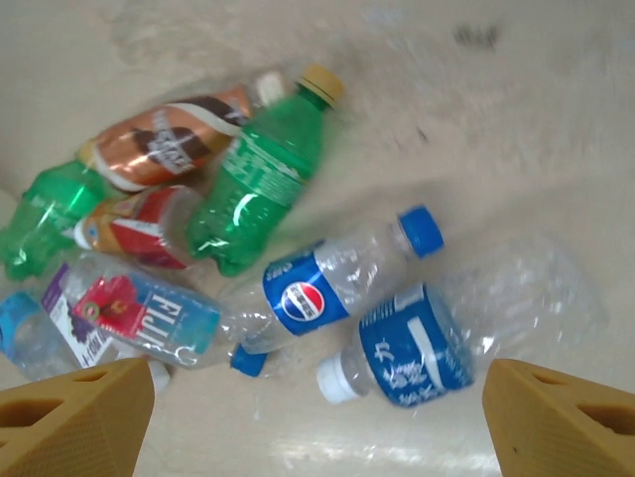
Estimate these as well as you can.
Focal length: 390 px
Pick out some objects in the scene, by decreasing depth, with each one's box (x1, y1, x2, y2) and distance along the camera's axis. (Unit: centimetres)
green plastic bottle: [0, 160, 118, 280], 35.8 cm
brown labeled bottle: [77, 71, 288, 193], 29.7 cm
clear bottle blue cap: [230, 345, 268, 378], 28.9 cm
red labeled plastic bottle: [74, 186, 202, 269], 28.6 cm
clear bottle blue label: [72, 272, 220, 354], 28.4 cm
Fiji water bottle: [64, 251, 227, 368], 28.1 cm
green plastic bottle: [187, 65, 343, 276], 25.7 cm
clear bottle blue label: [263, 242, 348, 336], 24.5 cm
Fiji water bottle: [219, 206, 443, 354], 24.4 cm
clear bottle blue cap: [399, 206, 444, 258], 23.3 cm
clear bottle blue label: [359, 284, 473, 407], 21.0 cm
Fiji water bottle: [318, 237, 603, 407], 20.6 cm

